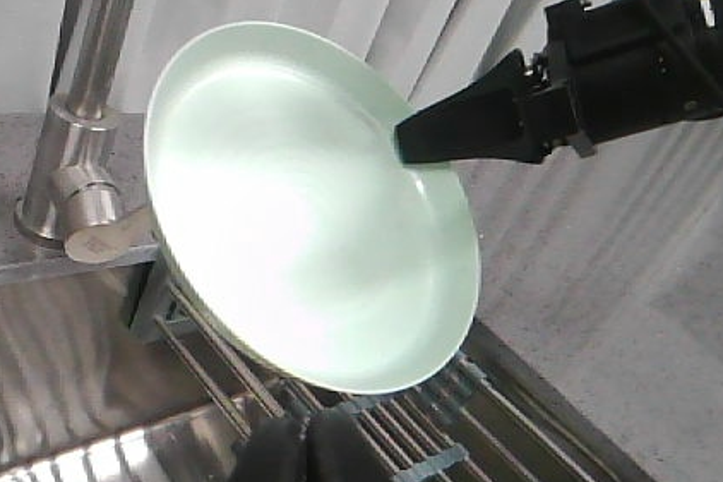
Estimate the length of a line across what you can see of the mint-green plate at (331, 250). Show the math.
Physical span ≈ 17.9 cm
Edge pixels: (194, 41), (417, 381)
Apparent span = sqrt((417 - 194)^2 + (381 - 41)^2) = 407 px
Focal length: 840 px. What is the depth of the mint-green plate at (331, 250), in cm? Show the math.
Distance = focal length * physical span / apparent span = 840 * 17.9 / 407 = 36.9 cm
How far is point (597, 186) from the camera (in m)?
1.060
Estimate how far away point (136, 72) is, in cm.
72.2
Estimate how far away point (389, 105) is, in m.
0.442
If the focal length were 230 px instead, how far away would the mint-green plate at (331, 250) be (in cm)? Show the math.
Distance = focal length * physical span / apparent span = 230 * 17.9 / 407 = 10.1 cm
